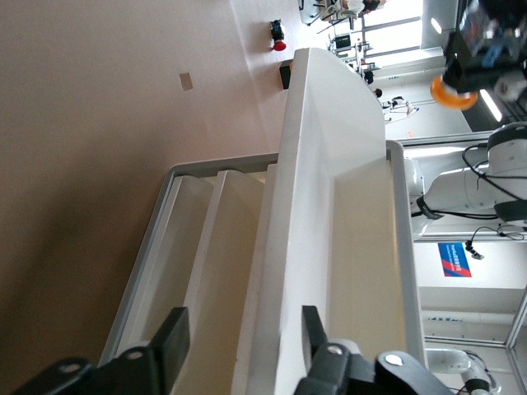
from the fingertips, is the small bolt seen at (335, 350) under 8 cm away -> yes
